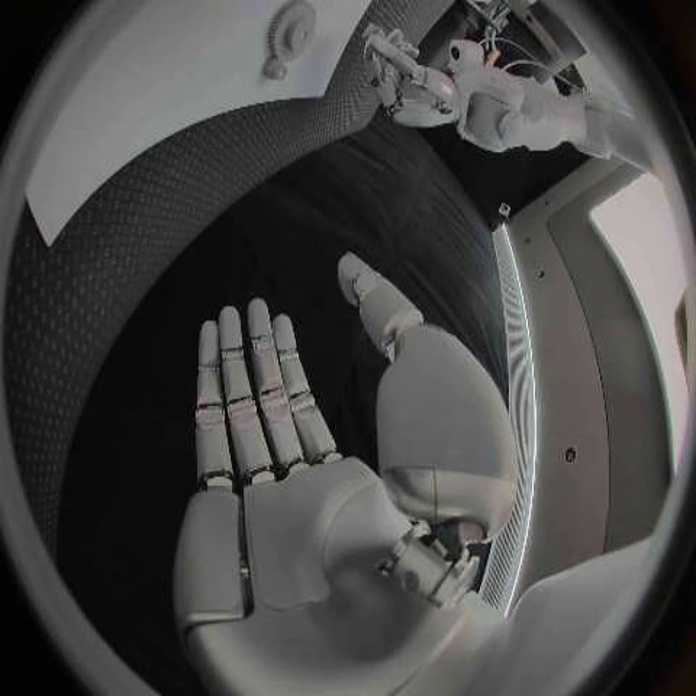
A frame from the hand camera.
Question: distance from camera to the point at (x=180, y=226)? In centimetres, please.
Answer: The distance from the camera to the point at (x=180, y=226) is 17.0 centimetres.

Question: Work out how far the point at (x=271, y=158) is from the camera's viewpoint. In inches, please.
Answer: Relative to the camera, the point at (x=271, y=158) sits at a depth of 10.1 inches.

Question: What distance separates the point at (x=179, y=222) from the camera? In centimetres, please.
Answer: From the viewpoint of this photo, the point at (x=179, y=222) is 16.3 centimetres away.

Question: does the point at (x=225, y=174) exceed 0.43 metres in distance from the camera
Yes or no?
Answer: No

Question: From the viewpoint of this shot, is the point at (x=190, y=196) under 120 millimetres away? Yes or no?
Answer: No

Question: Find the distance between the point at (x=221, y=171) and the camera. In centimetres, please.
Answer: Seen from the camera, the point at (x=221, y=171) lies at a depth of 17.8 centimetres.

